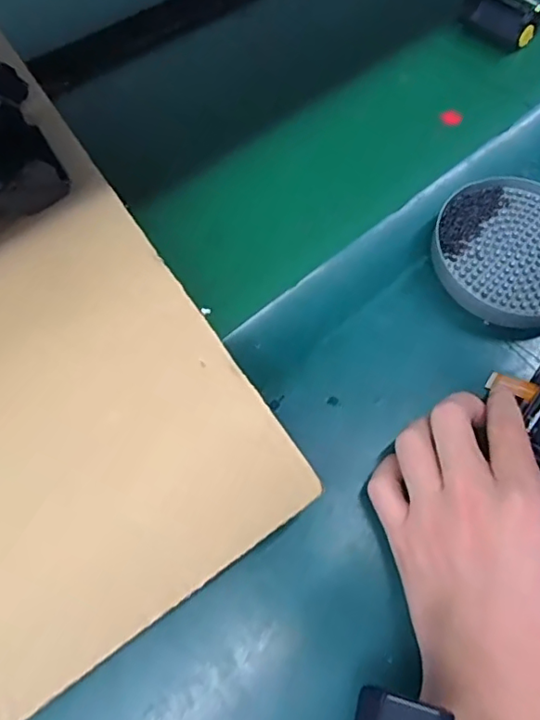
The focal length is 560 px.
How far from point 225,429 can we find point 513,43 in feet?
1.45

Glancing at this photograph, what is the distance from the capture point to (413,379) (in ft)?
1.19

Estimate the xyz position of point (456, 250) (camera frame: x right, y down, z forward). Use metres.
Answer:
(0.132, -0.078, 0.376)

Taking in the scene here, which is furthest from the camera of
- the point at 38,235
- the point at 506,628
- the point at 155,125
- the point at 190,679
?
the point at 155,125

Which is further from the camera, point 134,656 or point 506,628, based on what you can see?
point 134,656

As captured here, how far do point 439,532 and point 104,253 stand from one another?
0.815 ft

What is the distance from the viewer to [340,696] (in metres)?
0.30

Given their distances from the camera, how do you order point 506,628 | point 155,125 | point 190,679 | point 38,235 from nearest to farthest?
point 506,628
point 190,679
point 38,235
point 155,125

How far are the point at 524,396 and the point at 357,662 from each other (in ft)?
0.56

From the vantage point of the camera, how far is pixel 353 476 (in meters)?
0.34

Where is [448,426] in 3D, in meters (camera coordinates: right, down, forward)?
(0.096, 0.034, 0.296)

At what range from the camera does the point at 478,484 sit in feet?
0.91

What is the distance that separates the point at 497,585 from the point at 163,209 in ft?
1.13

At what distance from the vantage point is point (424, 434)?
0.30 m

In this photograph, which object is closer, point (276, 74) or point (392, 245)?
point (392, 245)

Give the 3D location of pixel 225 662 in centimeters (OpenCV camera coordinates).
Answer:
(-2.0, 14.8, 30.6)

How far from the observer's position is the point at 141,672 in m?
0.31

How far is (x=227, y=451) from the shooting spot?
0.29 meters

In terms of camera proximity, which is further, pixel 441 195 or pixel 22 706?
pixel 441 195

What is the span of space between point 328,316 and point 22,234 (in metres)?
0.20

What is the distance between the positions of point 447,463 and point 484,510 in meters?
0.03

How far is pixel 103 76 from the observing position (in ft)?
1.58

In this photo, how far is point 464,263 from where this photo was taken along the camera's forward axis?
37.3cm
